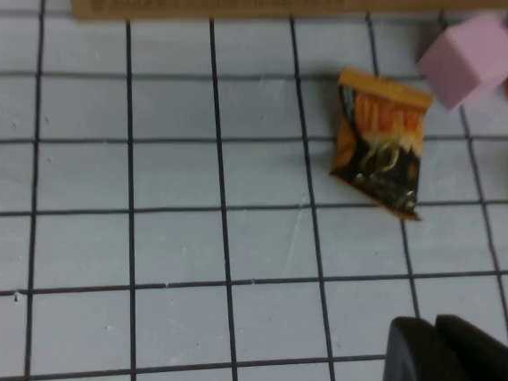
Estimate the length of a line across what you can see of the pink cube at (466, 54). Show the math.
Physical size ≈ 4.4 cm
Opposite edges: (454, 25), (483, 95)
Size in pixels = √((483 - 454)² + (95 - 25)²) = 76 px
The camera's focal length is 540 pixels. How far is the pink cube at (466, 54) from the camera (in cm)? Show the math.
Distance from the camera = focal length · physical size / size in pixels = 540 · 4.4 / 76 = 31.3 cm
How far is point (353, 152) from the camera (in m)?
0.287
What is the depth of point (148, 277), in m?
0.272
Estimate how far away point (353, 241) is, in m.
0.289
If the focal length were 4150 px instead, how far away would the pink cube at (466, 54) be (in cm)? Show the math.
Distance from the camera = focal length · physical size / size in pixels = 4150 · 4.4 / 76 = 240.3 cm
